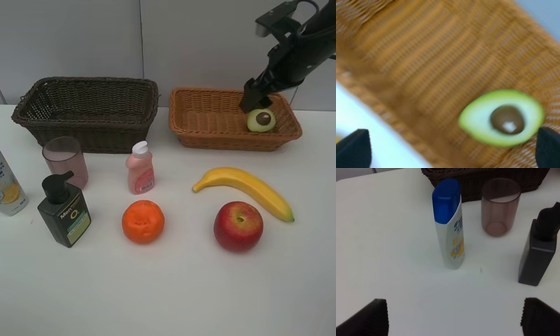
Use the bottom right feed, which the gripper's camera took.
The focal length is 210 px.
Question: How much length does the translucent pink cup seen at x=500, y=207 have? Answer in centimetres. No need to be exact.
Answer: 12

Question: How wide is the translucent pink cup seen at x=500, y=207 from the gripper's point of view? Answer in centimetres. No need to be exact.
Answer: 7

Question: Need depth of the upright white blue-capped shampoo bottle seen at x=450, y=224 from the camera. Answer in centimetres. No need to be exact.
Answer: 32

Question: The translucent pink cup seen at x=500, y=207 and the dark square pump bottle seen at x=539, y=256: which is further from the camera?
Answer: translucent pink cup

